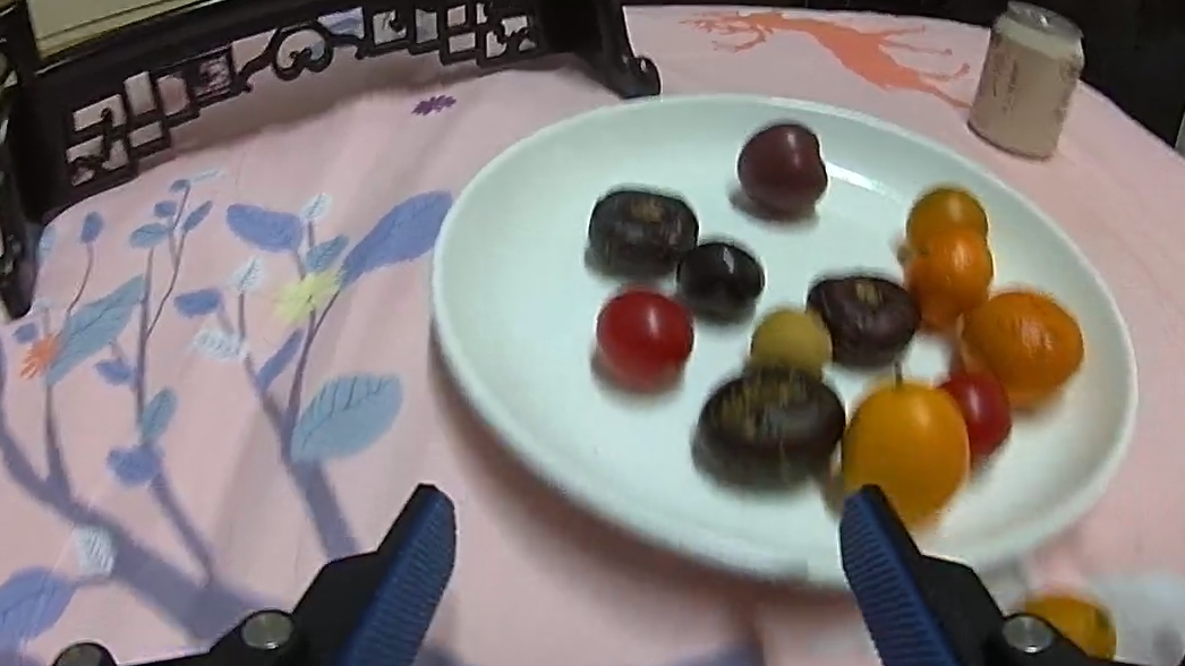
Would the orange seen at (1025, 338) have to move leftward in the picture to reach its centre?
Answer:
yes
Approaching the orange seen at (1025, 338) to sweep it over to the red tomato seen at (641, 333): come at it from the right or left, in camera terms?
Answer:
right
